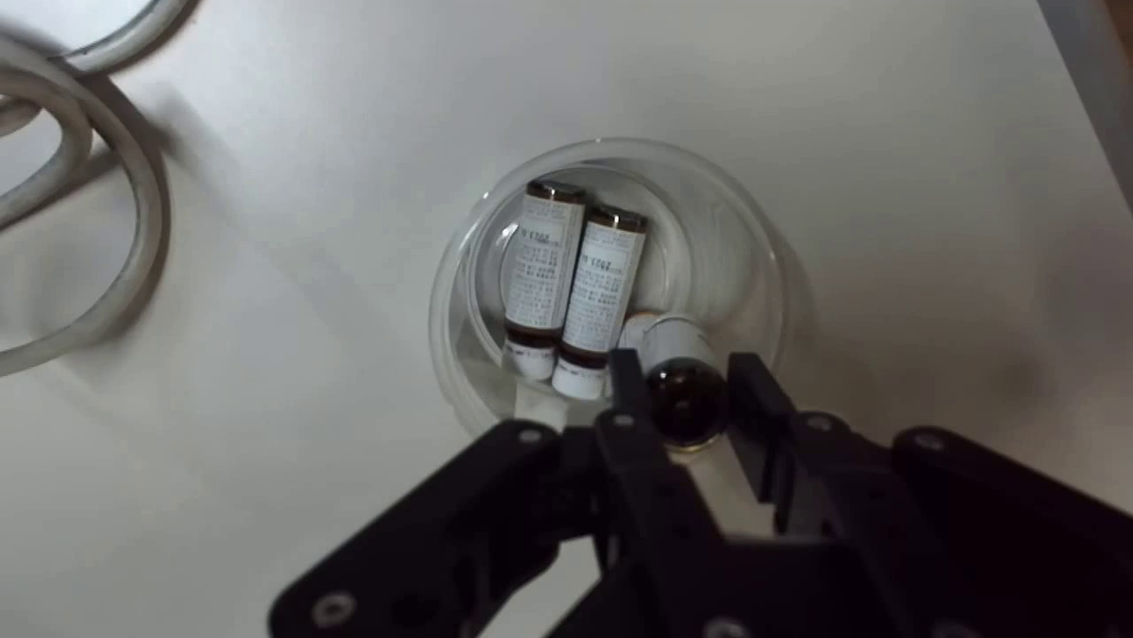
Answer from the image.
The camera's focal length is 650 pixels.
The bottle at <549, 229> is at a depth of 0.250 m.
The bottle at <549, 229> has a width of 0.024 m.
